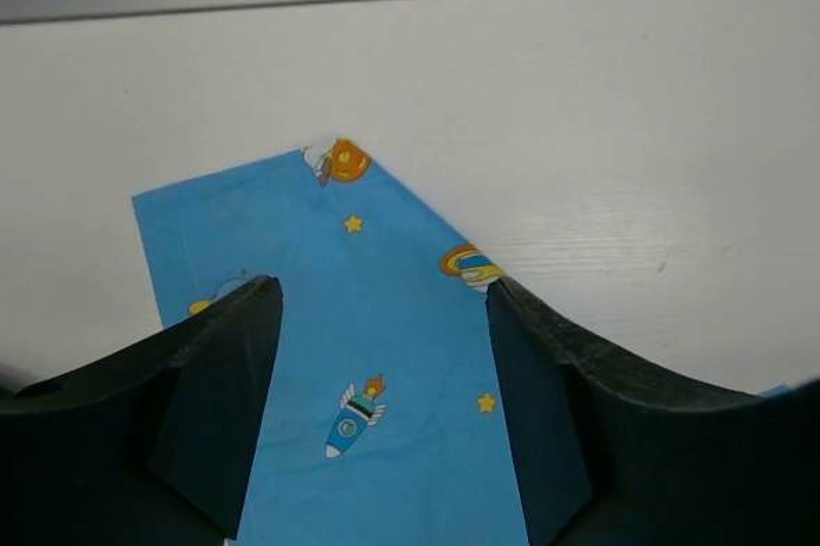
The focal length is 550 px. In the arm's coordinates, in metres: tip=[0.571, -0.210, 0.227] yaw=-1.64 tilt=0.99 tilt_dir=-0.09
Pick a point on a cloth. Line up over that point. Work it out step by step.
Cloth: pixel (382, 442)
Going straight down, the gripper lands at: (389, 277)
Error right in the image ≈ -0.005 m
Error up in the image ≈ -0.104 m
Image right, in the arm's axes = (cos(yaw), sin(yaw)) = (cos(-1.64), sin(-1.64)) = (-0.069, -0.998)
Image up, in the arm's axes = (-sin(yaw), cos(yaw)) = (0.998, -0.069)
Move = error right × image right + error up × image up = -0.005 × (-0.069, -0.998) + (-0.104) × (0.998, -0.069) = (-0.103, 0.012) m
New position = tip + move = (0.571, -0.210) + (-0.103, 0.012) = (0.468, -0.198) m
Length of the move = √((-0.103)² + 0.012²) = 0.104 m
Already lined up (within 0.02 m)? 0.104 ≥ 0.02, so no
